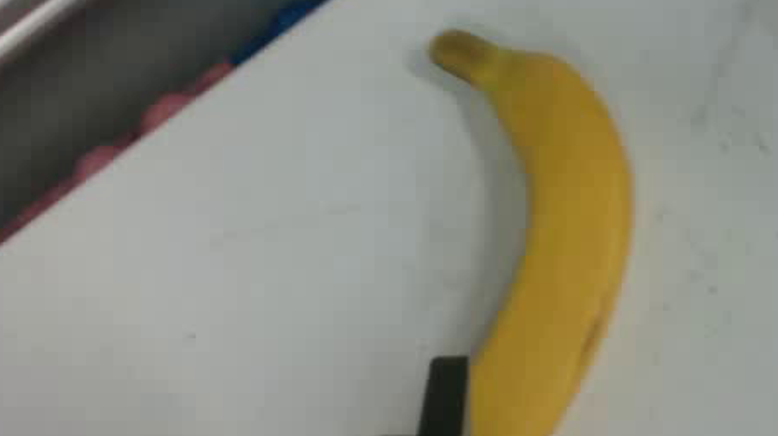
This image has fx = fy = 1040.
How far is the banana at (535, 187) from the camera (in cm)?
39.5
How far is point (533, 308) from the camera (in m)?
0.379
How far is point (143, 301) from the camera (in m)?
0.413
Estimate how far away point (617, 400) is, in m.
0.392
